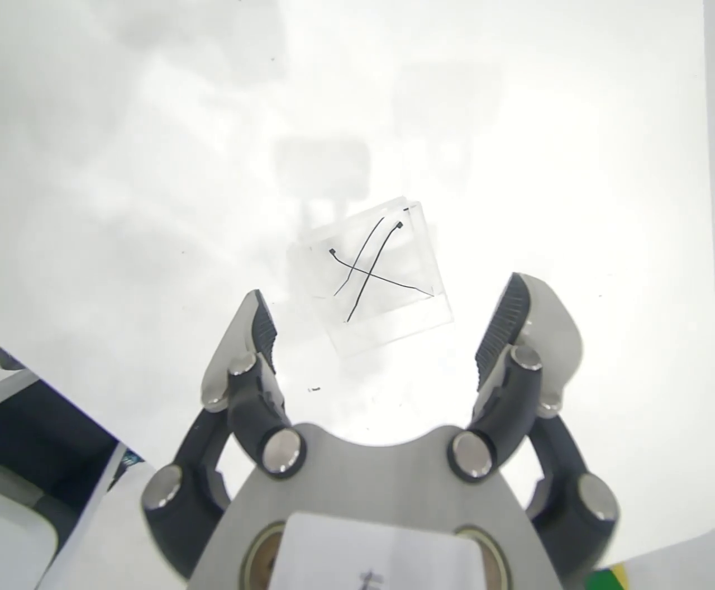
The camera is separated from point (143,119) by 16.7 cm.
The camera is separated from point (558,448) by 6.6 cm.
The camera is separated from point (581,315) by 23.6 cm.
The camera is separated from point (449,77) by 17.0 cm.
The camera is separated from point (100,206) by 18.3 cm.
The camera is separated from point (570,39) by 16.5 cm.
